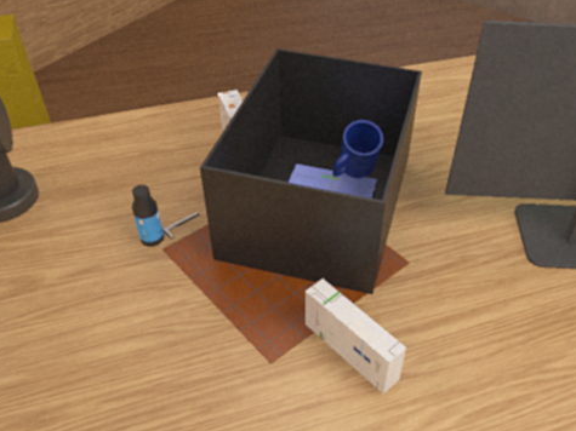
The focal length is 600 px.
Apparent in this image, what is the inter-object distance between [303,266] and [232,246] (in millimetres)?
133

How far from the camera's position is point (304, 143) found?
136.9 cm

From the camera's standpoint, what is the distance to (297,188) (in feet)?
3.073

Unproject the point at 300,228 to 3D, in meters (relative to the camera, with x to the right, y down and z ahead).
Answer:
(0.020, 0.021, 0.996)

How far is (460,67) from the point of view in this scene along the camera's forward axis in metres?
1.616

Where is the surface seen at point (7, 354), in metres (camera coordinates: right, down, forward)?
(-0.446, 0.222, 0.989)

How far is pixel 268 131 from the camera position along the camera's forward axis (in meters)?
1.285

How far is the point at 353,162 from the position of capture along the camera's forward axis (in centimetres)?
107.8

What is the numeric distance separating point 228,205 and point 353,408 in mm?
381

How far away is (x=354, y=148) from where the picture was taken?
45.32 inches

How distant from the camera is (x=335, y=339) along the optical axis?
95.6cm

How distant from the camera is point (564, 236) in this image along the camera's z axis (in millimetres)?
1143

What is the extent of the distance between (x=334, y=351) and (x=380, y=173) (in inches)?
17.99

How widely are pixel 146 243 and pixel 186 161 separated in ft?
0.843

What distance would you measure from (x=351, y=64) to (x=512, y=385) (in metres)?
0.675

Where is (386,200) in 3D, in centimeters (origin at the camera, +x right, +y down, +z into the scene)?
(14.9, -2.3, 91.0)

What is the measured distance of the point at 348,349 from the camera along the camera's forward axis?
0.936 metres

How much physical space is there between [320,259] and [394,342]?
0.704 feet
